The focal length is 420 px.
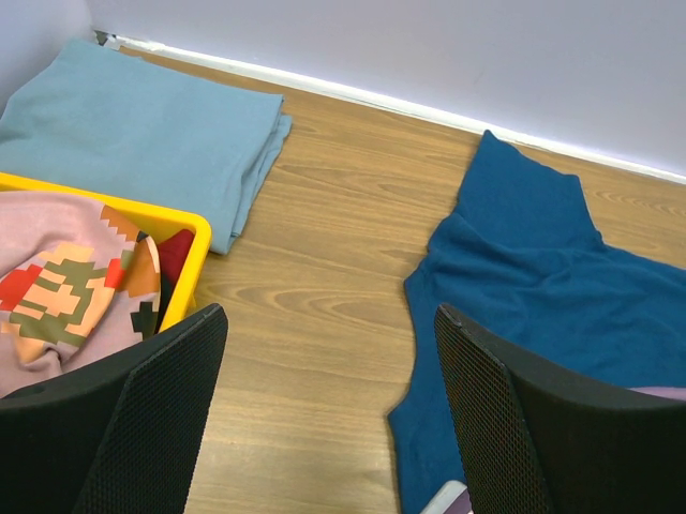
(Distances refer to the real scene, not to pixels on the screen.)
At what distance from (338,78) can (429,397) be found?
0.439m

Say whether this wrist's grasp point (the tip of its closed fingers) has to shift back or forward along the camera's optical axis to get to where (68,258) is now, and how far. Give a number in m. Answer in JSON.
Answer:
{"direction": "forward", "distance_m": 0.133}

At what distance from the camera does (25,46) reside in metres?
0.442

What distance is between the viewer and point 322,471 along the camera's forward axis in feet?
1.099

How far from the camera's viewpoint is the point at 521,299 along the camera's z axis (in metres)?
0.463

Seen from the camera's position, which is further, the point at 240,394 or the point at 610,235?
the point at 610,235

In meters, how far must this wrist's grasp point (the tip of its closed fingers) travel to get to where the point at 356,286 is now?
0.280

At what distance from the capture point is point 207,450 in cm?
32.6

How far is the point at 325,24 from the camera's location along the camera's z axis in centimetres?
52.2

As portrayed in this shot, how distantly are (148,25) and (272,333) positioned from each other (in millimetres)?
451

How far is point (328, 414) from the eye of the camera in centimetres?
35.9

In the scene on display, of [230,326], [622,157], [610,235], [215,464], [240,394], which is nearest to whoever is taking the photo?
[215,464]

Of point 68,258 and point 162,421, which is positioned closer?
point 162,421

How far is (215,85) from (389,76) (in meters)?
0.232

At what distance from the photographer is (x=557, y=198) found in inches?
21.98

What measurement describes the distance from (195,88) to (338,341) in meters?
0.338

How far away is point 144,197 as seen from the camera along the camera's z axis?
39.5 centimetres

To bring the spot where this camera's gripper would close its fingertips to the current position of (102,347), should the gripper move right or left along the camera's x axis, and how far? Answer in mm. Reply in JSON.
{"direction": "left", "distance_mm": 147}

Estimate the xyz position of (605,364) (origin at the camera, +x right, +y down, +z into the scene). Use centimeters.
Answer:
(27.6, 10.9, 44.2)

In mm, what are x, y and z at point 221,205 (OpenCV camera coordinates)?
(-123, -56, 413)

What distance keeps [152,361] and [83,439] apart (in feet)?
0.084

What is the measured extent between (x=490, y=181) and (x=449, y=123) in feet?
0.376

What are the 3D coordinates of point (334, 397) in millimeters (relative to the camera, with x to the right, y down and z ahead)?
(-10, 119, 368)

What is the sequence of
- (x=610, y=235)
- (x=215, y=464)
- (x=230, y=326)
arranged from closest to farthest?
(x=215, y=464) < (x=230, y=326) < (x=610, y=235)

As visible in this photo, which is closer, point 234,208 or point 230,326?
point 230,326

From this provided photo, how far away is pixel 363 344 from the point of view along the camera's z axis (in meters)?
0.399

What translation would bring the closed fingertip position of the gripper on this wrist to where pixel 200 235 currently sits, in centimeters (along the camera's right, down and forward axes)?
(-11.5, -4.1, 20.1)
